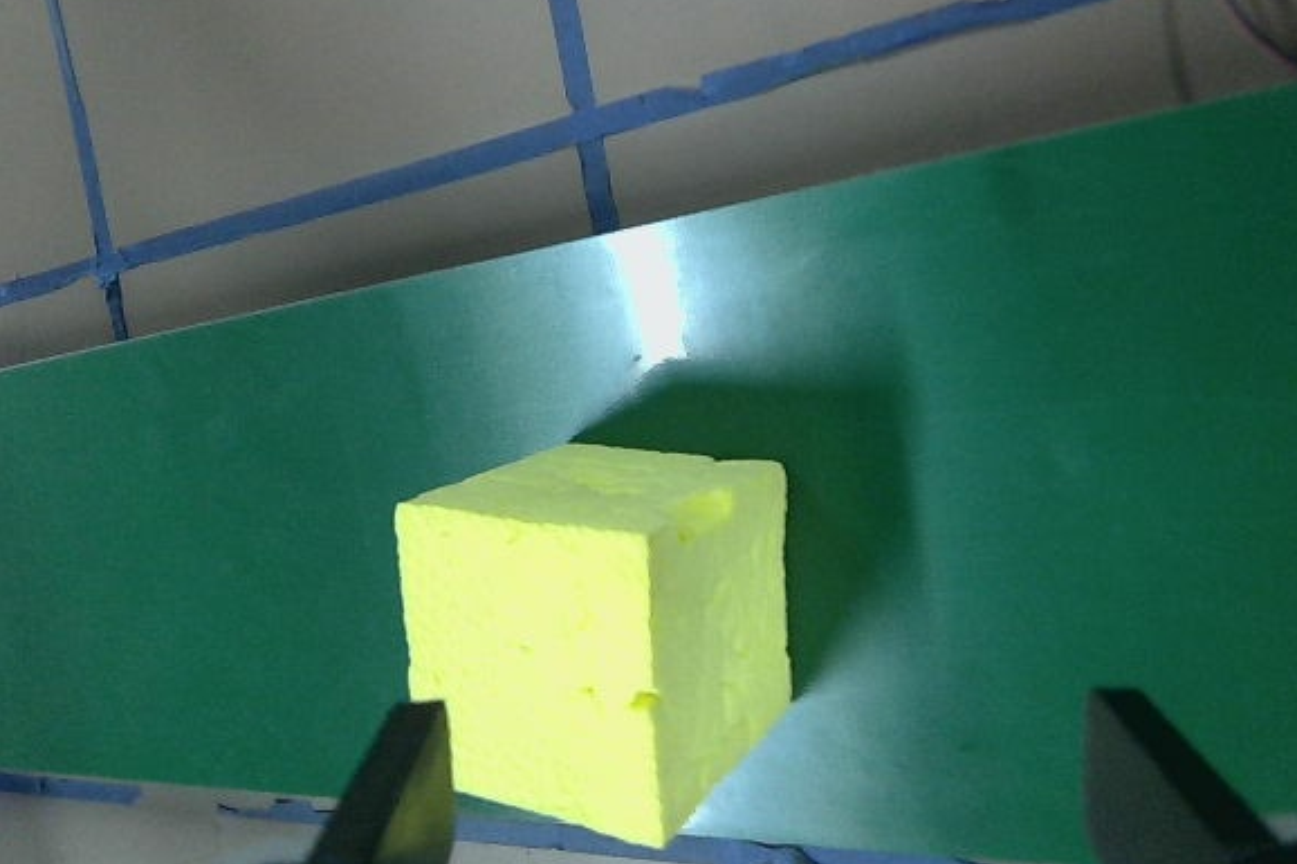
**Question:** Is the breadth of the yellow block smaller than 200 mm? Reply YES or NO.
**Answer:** YES

